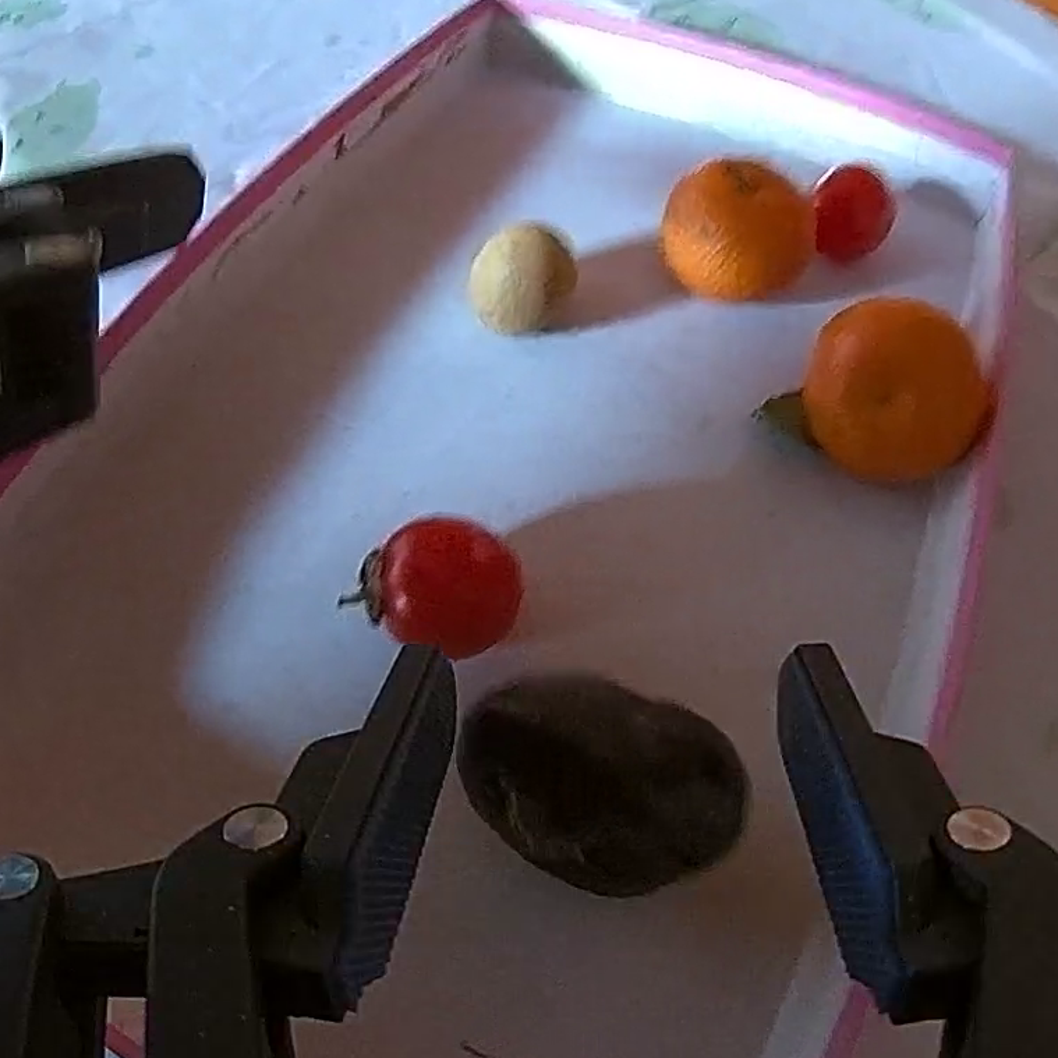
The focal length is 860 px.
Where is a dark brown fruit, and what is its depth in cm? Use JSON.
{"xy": [598, 802], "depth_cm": 12.2}
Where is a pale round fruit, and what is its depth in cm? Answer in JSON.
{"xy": [517, 279], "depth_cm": 19.7}
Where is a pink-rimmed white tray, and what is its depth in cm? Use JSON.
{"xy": [968, 579], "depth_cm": 15.2}
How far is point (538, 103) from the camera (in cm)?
27.4
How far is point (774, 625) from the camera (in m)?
0.175
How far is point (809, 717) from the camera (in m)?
0.100
